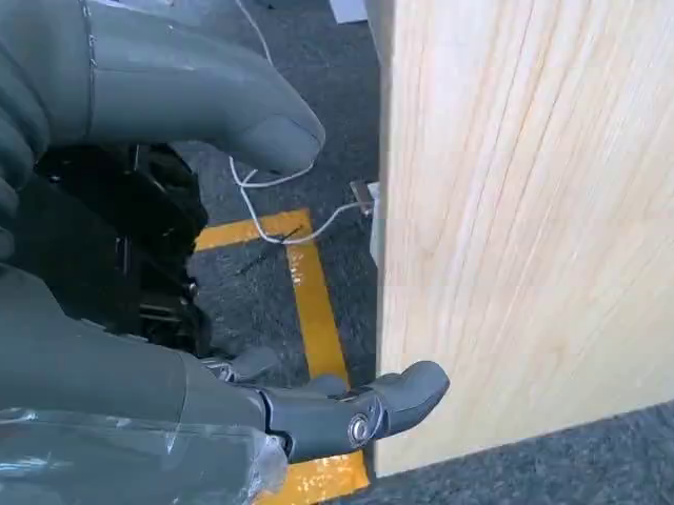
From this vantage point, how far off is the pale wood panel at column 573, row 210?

approximately 30.6 centimetres

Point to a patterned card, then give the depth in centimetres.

I can't tell, because I don't see any patterned card.

